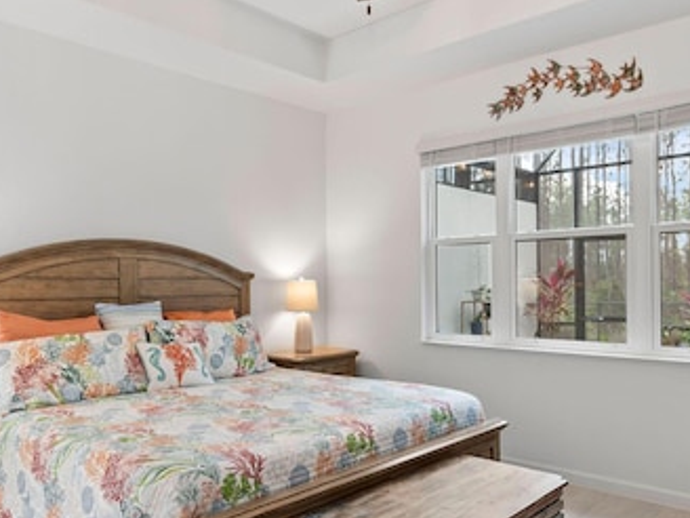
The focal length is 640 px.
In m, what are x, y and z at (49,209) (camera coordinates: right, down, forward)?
(-1.69, -0.28, 3.71)

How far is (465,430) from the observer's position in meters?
2.96

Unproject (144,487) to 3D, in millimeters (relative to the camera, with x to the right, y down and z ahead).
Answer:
(-601, 687, 1896)

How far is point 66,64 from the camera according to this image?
3.81 metres

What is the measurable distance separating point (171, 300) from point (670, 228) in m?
3.03

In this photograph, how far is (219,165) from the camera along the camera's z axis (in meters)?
4.58

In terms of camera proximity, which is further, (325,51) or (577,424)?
(325,51)

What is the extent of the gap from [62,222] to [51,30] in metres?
1.06

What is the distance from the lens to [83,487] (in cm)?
211

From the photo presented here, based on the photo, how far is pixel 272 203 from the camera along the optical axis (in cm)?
492

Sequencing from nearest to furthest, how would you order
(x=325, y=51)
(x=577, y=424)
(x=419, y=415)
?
(x=419, y=415) < (x=577, y=424) < (x=325, y=51)

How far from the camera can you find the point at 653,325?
3571mm

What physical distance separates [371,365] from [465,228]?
1299mm

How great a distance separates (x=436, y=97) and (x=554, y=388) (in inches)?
84.3

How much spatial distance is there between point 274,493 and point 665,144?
2.92 m

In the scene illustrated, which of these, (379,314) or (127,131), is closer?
(127,131)

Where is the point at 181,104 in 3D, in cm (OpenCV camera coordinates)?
(-109, -103, 438)

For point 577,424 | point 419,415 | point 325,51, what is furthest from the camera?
point 325,51

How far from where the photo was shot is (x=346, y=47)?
4406 mm

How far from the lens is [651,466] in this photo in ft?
11.5

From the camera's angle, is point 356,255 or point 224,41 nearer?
point 224,41

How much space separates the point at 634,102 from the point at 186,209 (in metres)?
2.85

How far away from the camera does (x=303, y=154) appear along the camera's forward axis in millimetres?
5173
